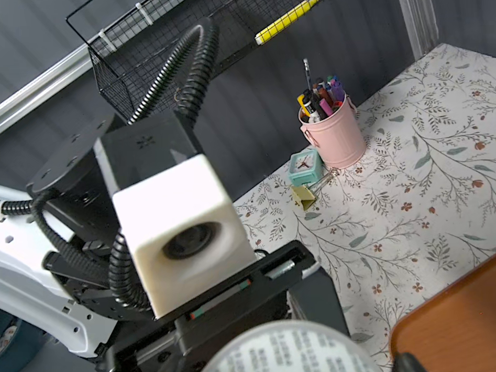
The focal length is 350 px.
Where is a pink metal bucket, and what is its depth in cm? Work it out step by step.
Pixel: (333, 135)
Opposite edges: (317, 149), (357, 125)
Size in pixels = √((357 − 317)² + (149 − 125)²) = 47 px
Actual size ≈ 8.3 cm
Distance = focal length × actual size ÷ size in pixels = 350 × 8.3 ÷ 47 = 61.8 cm
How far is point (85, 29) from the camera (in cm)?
57.3
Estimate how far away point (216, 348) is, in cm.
14.4
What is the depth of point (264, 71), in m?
0.728
